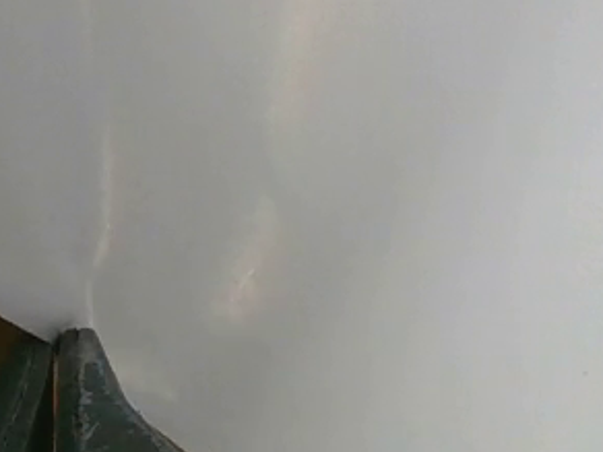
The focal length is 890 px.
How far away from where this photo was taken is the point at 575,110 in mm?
210

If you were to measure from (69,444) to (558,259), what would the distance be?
153 mm

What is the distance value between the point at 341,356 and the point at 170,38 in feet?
0.257

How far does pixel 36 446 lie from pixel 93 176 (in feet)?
0.199

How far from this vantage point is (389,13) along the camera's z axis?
0.173 metres

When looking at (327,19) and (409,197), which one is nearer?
(327,19)

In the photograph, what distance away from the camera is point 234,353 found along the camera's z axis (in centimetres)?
17.4

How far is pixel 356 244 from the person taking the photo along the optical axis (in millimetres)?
184

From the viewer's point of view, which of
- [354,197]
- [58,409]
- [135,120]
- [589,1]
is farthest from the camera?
[589,1]

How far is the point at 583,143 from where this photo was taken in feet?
0.703

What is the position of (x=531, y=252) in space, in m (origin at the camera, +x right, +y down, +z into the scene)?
(0.050, 0.006, 0.215)

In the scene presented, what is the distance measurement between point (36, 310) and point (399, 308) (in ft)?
0.265

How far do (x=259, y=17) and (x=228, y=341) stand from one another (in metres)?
0.061

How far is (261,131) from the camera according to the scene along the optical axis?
16.3 cm

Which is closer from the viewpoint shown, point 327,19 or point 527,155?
point 327,19

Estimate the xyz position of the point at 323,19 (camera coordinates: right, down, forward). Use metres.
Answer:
(0.003, -0.037, 0.164)

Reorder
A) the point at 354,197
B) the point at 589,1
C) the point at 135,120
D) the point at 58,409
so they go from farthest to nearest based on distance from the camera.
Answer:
1. the point at 589,1
2. the point at 354,197
3. the point at 135,120
4. the point at 58,409

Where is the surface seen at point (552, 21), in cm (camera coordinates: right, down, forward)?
(5.0, -4.3, 19.8)

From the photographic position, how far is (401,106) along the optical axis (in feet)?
0.593

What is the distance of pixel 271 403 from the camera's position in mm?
183

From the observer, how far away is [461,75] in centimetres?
18.7

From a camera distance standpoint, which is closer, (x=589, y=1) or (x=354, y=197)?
(x=354, y=197)

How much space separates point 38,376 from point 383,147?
0.091m
